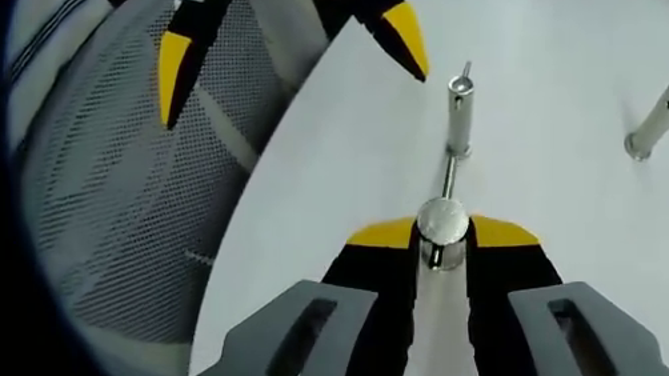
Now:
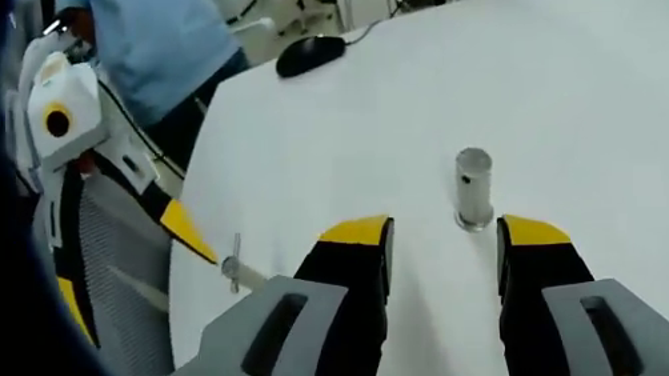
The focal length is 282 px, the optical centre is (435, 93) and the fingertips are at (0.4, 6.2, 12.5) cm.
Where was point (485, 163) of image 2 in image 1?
out of view
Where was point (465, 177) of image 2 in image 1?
out of view
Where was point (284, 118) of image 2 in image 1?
[482, 6]
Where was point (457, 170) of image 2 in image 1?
[666, 94]
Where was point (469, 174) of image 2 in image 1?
out of view
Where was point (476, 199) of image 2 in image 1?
[658, 128]
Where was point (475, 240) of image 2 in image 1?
[636, 169]
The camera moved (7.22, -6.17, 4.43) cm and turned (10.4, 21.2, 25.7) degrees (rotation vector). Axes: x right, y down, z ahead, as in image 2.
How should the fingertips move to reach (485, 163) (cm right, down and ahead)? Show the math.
Same point in image 1: out of view, so can't triangulate
Depth by eye ≈ 14.0 cm
Right of the camera ≈ 2.6 cm
Down from the camera ≈ 3.6 cm
Offset = (right, down, depth) - fingertips = (2.6, 3.6, 14.0) - (0.4, 6.2, 12.5) = (2.2, -2.6, 1.5) cm
Would the fingertips close on that exact spot? no
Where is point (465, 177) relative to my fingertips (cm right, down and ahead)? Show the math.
Same point in image 1: out of view, so can't triangulate
Depth by eye ≈ 14.0 cm
Right of the camera = (x - centre x) * depth / focal length = (465 - 435) * 14.0 / 282 = 1.5 cm
Down from the camera = (y - centre y) * depth / focal length = (177 - 93) * 14.0 / 282 = 4.2 cm
Offset = (right, down, depth) - fingertips = (1.5, 4.2, 14.0) - (0.4, 6.2, 12.5) = (1.1, -2.0, 1.5) cm
Would the fingertips close on that exact spot? no
